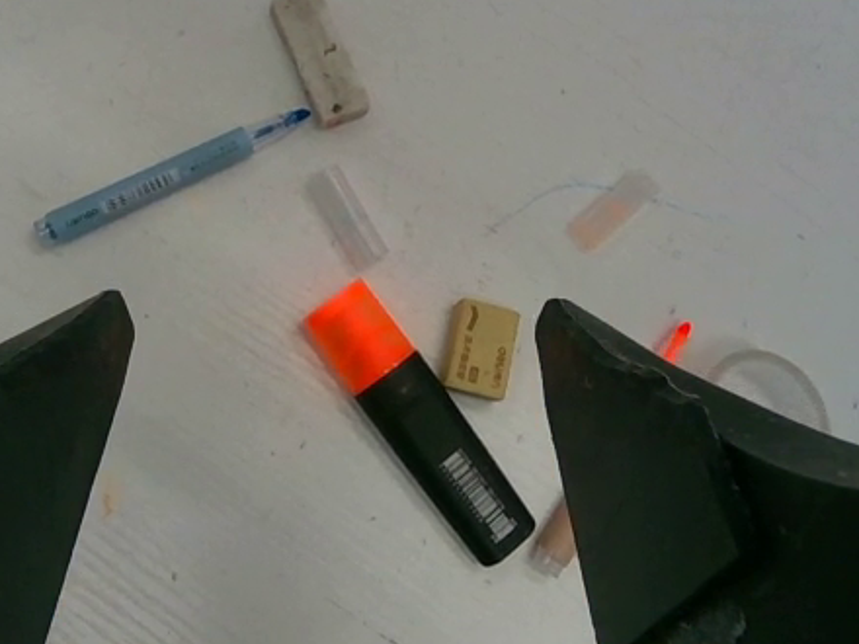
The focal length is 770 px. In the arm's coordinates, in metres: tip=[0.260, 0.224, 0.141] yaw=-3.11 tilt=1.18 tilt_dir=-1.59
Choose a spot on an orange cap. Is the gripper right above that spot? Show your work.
Orange cap: pixel (360, 342)
Spot straight below the gripper: (299, 381)
Error right in the image ≈ 0.020 m
Error up in the image ≈ 0.012 m
Image right, in the arm's axes = (cos(yaw), sin(yaw)) = (cos(-3.11), sin(-3.11)) = (-1.000, -0.032)
Image up, in the arm's axes = (-sin(yaw), cos(yaw)) = (0.032, -1.000)
Move = error right * image right + error up * image up = 0.020 * (-1.000, -0.032) + 0.012 * (0.032, -1.000) = (-0.020, -0.013) m
Target = tip + move = (0.260, 0.224) + (-0.020, -0.013) = (0.240, 0.211) m
Length of the move = sqrt((-0.020)^2 + (-0.013)^2) = 0.024 m
Lined up (within 0.02 m)? 0.024 >= 0.02, so no
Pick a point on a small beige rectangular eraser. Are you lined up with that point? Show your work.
Small beige rectangular eraser: pixel (299, 14)
Spot straight below the gripper: (299, 381)
Error right in the image ≈ -0.005 m
Error up in the image ≈ 0.138 m
Image right, in the arm's axes = (cos(yaw), sin(yaw)) = (cos(-3.11), sin(-3.11)) = (-1.000, -0.032)
Image up, in the arm's axes = (-sin(yaw), cos(yaw)) = (0.032, -1.000)
Move = error right * image right + error up * image up = -0.005 * (-1.000, -0.032) + 0.138 * (0.032, -1.000) = (0.009, -0.138) m
Target = tip + move = (0.260, 0.224) + (0.009, -0.138) = (0.269, 0.086) m
Length of the move = sqrt(0.009^2 + (-0.138)^2) = 0.138 m
Lined up (within 0.02 m)? 0.138 >= 0.02, so no
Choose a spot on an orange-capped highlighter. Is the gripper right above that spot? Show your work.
Orange-capped highlighter: pixel (395, 387)
Spot straight below the gripper: (299, 381)
Error right in the image ≈ 0.032 m
Error up in the image ≈ -0.003 m
Image right, in the arm's axes = (cos(yaw), sin(yaw)) = (cos(-3.11), sin(-3.11)) = (-1.000, -0.032)
Image up, in the arm's axes = (-sin(yaw), cos(yaw)) = (0.032, -1.000)
Move = error right * image right + error up * image up = 0.032 * (-1.000, -0.032) + (-0.003) * (0.032, -1.000) = (-0.032, 0.002) m
Target = tip + move = (0.260, 0.224) + (-0.032, 0.002) = (0.228, 0.226) m
Length of the move = sqrt((-0.032)^2 + 0.002^2) = 0.032 m
Lined up (within 0.02 m)? 0.032 >= 0.02, so no
